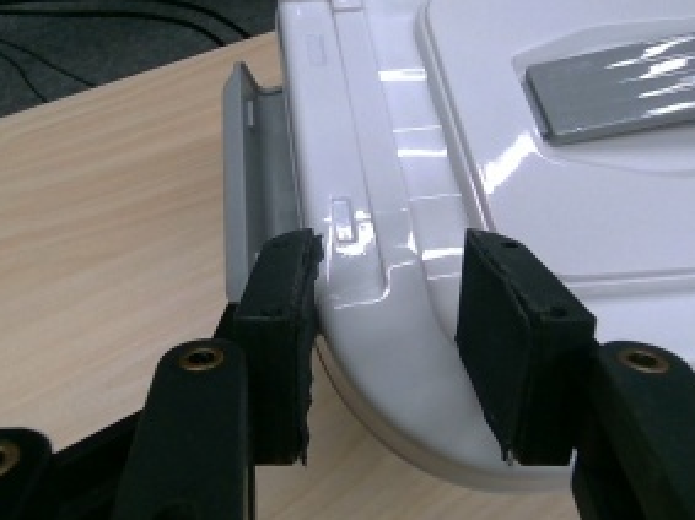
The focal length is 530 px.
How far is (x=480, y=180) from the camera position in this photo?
0.171 metres

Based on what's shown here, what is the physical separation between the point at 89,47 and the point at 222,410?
1420 millimetres

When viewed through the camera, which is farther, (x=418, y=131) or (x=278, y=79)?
(x=278, y=79)

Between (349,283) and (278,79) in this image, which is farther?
(278,79)

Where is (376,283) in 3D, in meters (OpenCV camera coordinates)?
(0.006, 0.005, 0.117)

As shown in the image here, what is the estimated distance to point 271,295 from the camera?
8.1cm

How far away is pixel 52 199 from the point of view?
0.902 feet

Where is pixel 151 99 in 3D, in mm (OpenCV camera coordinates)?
(-116, -95, 311)

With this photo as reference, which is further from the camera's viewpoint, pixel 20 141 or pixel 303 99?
pixel 20 141

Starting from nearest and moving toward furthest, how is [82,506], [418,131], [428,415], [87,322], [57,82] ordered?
1. [82,506]
2. [428,415]
3. [418,131]
4. [87,322]
5. [57,82]

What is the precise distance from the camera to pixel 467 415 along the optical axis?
98 mm

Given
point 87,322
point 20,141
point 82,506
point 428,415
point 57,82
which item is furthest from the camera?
point 57,82

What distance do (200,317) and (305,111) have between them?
129 millimetres

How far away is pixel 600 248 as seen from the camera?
0.163 metres

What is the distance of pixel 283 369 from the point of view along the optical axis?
7.6cm

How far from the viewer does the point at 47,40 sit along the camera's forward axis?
1246 mm

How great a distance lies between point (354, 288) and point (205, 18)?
1.381 metres

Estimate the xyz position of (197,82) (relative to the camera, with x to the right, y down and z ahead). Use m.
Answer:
(-0.090, -0.107, 0.319)

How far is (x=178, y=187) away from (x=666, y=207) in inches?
8.75

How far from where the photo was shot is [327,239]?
0.123 metres

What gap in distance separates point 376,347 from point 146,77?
0.922 ft

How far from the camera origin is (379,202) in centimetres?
13.4

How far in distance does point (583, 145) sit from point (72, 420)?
0.227 m
